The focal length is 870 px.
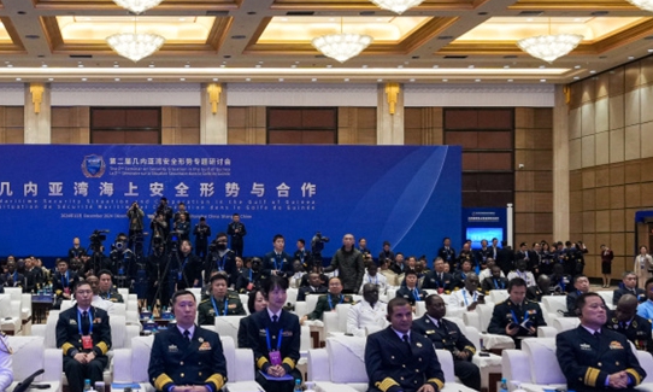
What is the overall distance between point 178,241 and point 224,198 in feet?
13.2

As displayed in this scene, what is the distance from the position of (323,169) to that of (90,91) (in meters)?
7.29

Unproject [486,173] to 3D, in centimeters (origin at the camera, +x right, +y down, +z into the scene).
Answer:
(420, -61, 2469)

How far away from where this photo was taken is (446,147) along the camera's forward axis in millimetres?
19258

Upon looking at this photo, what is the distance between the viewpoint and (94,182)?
17.9m

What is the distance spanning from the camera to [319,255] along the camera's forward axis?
57.7 feet

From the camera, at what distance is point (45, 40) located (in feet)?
57.2

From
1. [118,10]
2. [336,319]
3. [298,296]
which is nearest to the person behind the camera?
[336,319]

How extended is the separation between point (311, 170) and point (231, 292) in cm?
962

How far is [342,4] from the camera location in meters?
16.0

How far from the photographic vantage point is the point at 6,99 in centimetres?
2183

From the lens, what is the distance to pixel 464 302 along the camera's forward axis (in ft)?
34.4

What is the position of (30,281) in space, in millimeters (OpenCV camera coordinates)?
(-4432, 1291, 12501)

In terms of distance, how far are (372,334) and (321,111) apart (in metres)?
18.4

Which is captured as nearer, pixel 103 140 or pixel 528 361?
pixel 528 361

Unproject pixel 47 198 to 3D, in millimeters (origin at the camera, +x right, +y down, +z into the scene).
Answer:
(-5858, 49, 17592)

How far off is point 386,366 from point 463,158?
19216mm

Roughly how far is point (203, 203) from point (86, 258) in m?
3.57

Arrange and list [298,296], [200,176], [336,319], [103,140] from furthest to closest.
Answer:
1. [103,140]
2. [200,176]
3. [298,296]
4. [336,319]

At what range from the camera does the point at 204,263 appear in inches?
633

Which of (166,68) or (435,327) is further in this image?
(166,68)

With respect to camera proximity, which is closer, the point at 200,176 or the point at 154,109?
the point at 200,176

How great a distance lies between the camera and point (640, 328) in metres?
6.21
